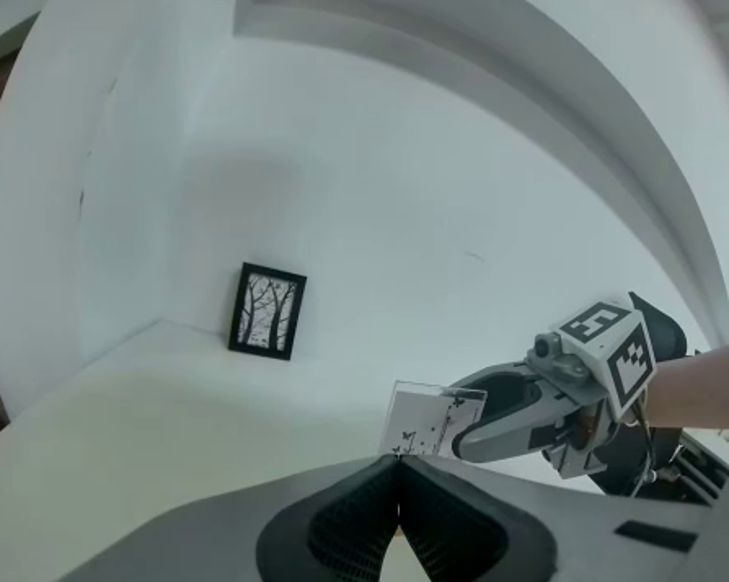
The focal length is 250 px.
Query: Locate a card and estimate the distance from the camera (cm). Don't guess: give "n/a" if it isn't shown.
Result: (431, 418), 17.1 cm
